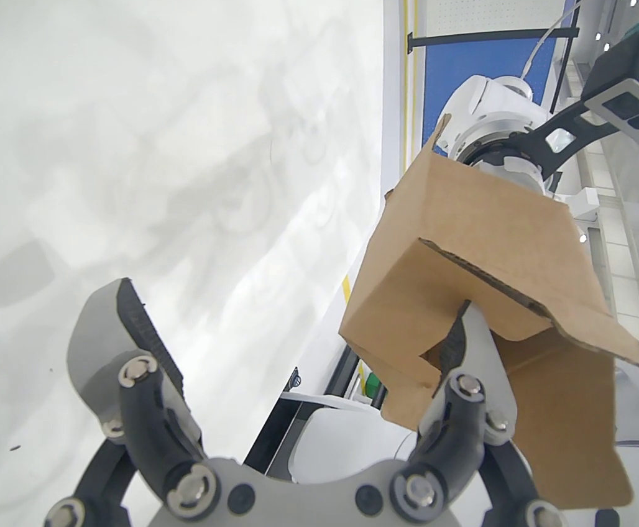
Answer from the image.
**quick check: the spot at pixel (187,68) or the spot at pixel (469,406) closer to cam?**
spot at pixel (469,406)

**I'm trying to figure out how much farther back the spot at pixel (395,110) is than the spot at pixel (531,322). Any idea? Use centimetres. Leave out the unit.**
258.2

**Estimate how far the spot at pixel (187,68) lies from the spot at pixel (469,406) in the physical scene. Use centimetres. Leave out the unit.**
23.4

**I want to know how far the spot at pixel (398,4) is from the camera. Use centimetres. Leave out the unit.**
228.6

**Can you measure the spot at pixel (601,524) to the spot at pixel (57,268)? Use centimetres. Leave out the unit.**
53.4

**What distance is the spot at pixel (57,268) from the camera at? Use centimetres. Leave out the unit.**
14.2

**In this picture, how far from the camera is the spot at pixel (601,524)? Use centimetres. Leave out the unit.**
27.0

